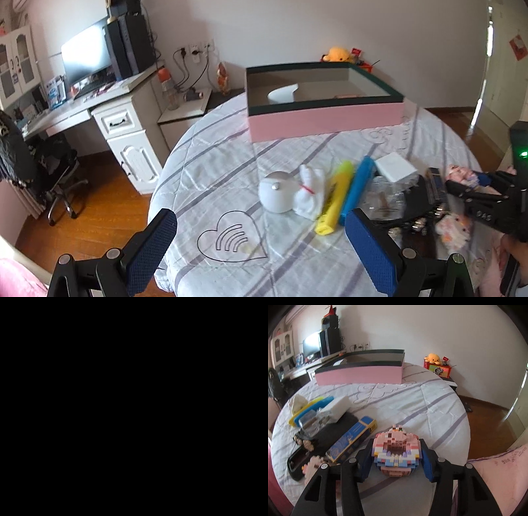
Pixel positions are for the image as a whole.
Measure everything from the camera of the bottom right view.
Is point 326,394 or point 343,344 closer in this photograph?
point 326,394

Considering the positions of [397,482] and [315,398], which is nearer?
[397,482]

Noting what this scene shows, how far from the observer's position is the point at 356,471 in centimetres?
6.3

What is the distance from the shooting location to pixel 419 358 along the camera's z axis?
1.135 m

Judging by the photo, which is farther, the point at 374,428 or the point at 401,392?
the point at 401,392

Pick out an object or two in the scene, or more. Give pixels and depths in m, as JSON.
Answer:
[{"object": "wide pink box", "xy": [358, 376], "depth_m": 0.229}]

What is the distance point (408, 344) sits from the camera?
1024 mm

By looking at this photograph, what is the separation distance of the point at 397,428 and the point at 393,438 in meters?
0.020

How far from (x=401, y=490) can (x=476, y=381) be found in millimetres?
1860

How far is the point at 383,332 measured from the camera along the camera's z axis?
915 millimetres

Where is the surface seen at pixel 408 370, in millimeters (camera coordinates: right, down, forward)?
(42, -154, 308)

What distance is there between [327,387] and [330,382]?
0.017m

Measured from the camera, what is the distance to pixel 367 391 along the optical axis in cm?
20.9

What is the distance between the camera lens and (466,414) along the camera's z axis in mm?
167

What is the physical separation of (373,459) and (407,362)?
393 mm

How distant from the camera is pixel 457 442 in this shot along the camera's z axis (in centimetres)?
11.9

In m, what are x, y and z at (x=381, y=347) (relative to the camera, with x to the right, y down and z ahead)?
(-0.189, -0.891, 1.076)

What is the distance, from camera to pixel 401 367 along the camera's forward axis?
208 millimetres
